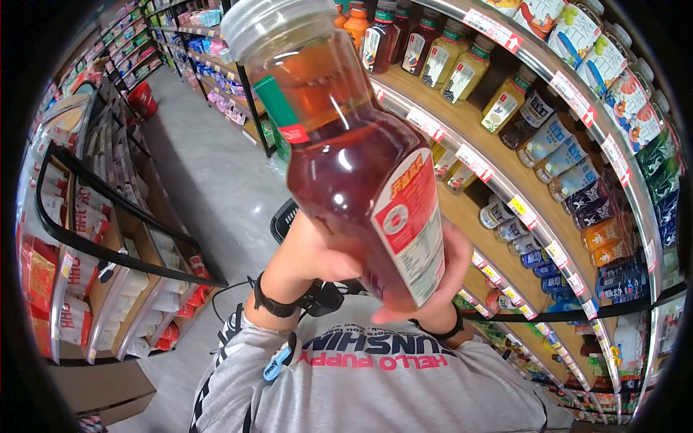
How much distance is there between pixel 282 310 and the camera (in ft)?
0.760

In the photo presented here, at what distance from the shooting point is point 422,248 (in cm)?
11.0

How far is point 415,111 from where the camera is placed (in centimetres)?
44.1

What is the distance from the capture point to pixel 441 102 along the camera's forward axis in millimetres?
451

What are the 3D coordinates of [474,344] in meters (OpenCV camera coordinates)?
(0.185, 0.184, 0.275)

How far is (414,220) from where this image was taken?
0.311 ft

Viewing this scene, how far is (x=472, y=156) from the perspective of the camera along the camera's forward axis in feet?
1.389

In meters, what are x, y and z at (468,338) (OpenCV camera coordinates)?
(0.185, 0.184, 0.299)

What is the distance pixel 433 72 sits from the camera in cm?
41.5

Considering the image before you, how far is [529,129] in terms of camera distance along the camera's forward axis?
351 millimetres

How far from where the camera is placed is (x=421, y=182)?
89 millimetres
